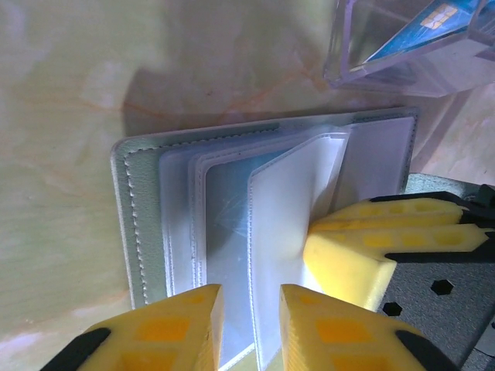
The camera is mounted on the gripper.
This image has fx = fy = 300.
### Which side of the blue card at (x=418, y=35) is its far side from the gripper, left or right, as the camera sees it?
right

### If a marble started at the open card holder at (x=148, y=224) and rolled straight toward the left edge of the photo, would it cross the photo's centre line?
no

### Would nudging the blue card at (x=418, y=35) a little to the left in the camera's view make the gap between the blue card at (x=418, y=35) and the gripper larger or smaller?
smaller

